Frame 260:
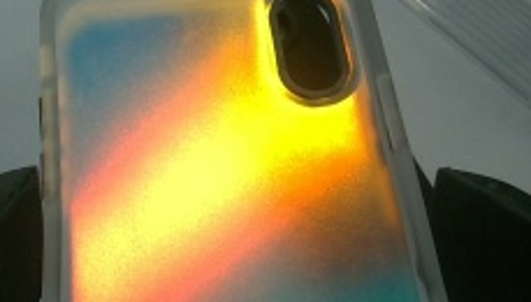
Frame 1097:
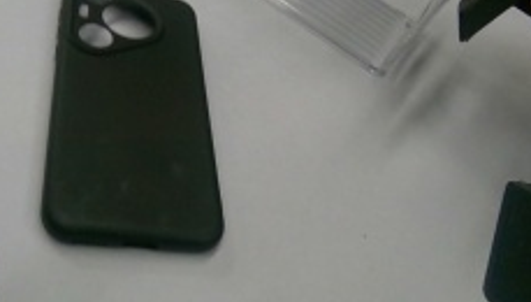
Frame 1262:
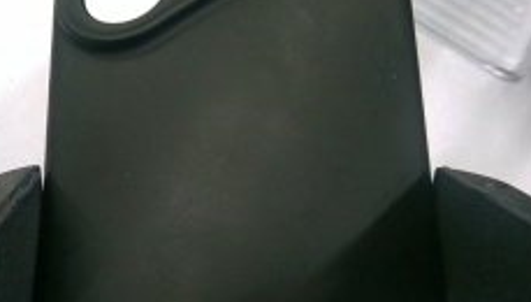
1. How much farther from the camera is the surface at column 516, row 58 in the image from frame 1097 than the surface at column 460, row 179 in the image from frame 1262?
37.0 cm
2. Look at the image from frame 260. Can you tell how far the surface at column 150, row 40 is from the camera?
9.7 cm
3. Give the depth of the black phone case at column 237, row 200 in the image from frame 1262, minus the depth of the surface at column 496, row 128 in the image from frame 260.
-20.6 cm
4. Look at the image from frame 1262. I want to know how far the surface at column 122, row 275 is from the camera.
7.9 cm
